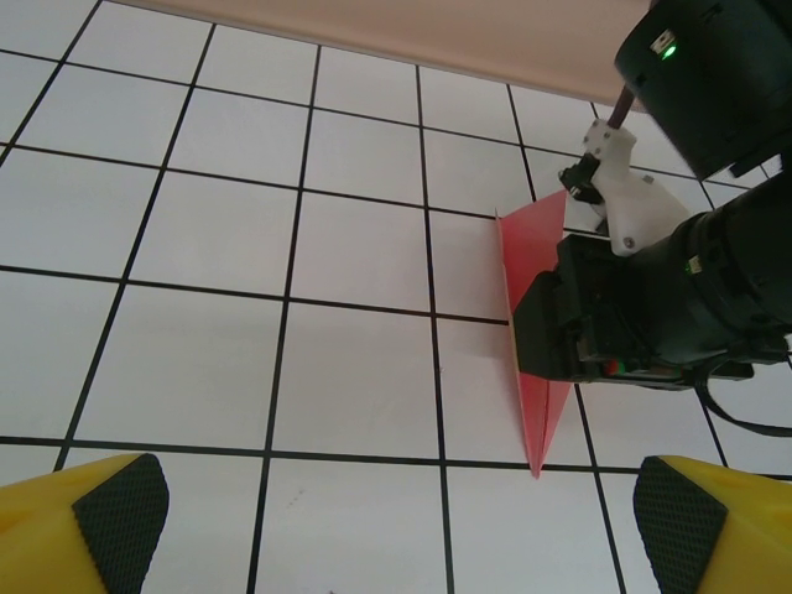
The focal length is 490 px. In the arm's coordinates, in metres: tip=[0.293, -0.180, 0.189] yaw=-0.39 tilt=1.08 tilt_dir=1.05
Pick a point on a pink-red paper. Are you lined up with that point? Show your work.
Pink-red paper: at (532, 232)
Spot straight below the gripper: (306, 570)
Offset right in the image ≈ 0.137 m
Offset up in the image ≈ 0.221 m
Image right, in the arm's axes = (cos(yaw), sin(yaw)) = (cos(-0.39), sin(-0.39)) = (0.925, -0.380)
Image up, in the arm's axes = (-sin(yaw), cos(yaw)) = (0.380, 0.925)
Move = offset right · image right + offset up · image up = 0.137 · (0.925, -0.380) + 0.221 · (0.380, 0.925) = (0.211, 0.152) m
Target = tip + move = (0.293, -0.180) + (0.211, 0.152) = (0.504, -0.028) m
Length of the move = √(0.211² + 0.152²) = 0.260 m
Lined up (within 0.02 m)? 0.260 ≥ 0.02, so no
